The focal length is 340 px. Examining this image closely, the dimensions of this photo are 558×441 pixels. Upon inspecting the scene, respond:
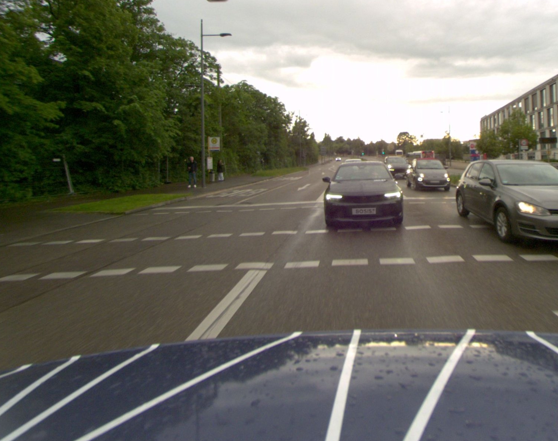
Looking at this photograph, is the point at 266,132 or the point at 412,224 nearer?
the point at 412,224

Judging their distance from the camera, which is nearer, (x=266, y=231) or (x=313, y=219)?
(x=266, y=231)

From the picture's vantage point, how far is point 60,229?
36.2 ft

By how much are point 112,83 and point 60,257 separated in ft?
42.0

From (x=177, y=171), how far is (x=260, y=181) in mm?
6024

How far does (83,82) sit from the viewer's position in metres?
17.8

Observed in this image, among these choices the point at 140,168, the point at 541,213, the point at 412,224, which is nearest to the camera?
the point at 541,213

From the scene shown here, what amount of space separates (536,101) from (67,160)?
72287 mm

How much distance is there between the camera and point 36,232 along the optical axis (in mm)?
10654

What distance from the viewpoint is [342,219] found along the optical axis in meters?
6.87

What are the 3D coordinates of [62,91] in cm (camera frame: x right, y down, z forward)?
(-977, -618, 1774)

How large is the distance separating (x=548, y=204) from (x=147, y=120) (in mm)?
17929

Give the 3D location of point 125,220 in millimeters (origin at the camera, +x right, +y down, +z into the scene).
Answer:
(-4622, -138, 12308)

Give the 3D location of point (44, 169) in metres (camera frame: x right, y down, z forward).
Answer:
(-9.79, -2.43, 17.34)

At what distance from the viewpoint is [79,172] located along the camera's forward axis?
1849 cm

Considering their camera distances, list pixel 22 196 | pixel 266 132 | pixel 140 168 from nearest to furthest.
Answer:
1. pixel 22 196
2. pixel 140 168
3. pixel 266 132

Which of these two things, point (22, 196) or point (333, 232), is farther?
point (22, 196)

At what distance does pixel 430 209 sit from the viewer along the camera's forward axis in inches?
374

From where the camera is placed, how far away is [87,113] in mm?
18434

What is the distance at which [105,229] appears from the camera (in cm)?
1100

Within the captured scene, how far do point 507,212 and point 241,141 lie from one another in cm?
4143

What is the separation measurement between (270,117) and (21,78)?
41.8 m

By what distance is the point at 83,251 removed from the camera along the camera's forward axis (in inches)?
324
